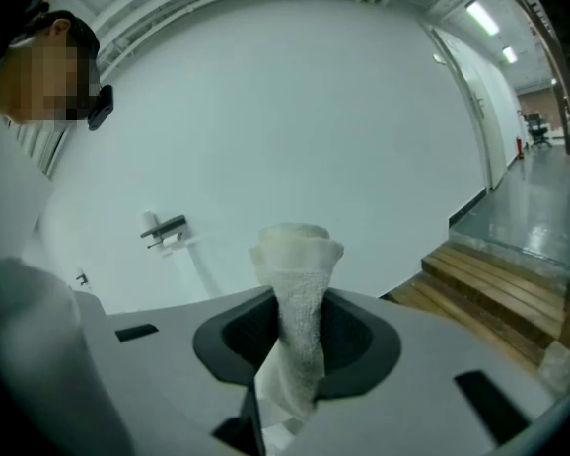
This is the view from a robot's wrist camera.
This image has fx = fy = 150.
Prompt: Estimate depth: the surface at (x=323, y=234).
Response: 98 millimeters.

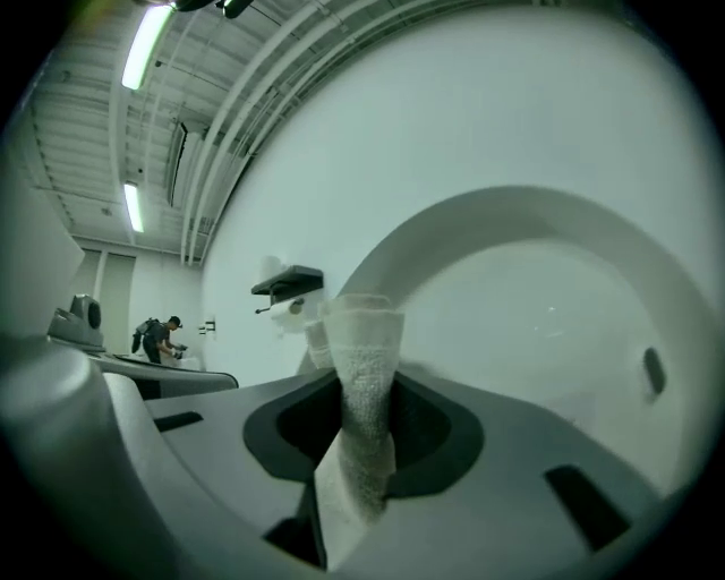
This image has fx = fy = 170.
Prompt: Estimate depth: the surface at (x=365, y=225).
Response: 381 millimeters.

